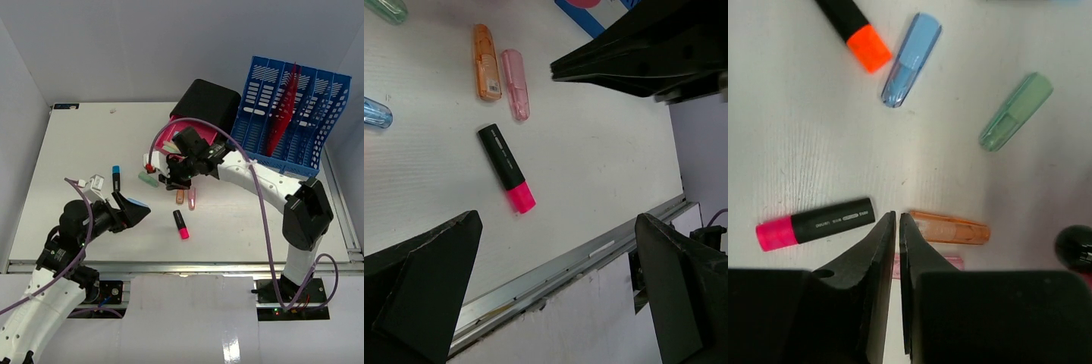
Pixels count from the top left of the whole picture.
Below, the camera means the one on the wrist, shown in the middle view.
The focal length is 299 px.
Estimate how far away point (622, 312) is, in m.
0.500
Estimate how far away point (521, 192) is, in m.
0.340
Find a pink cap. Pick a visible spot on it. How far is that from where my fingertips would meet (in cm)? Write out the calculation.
Where the fingertips would meet: at (556, 218), depth ≈ 14.9 cm
Pink cap: at (515, 74), depth ≈ 35.5 cm
Forward = object depth − fingertip depth = 35.5 − 14.9 = 20.6 cm
Right of the fingertips ≈ -5.7 cm
Down from the fingertips ≈ -15.0 cm
Straight-line distance = √(forward² + right² + down²) = √(20.6² + (-5.7)² + (-15.0)²) = 26.1 cm
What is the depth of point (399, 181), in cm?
25.8
